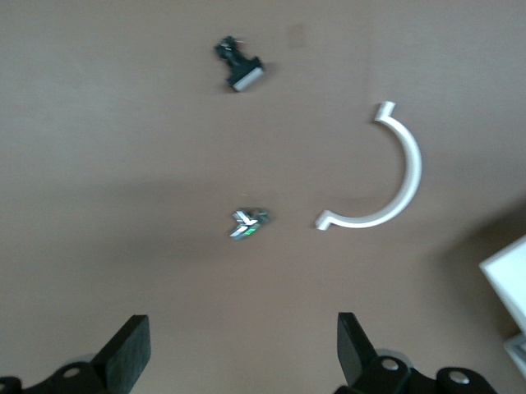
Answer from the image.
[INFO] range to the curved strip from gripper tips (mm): 347
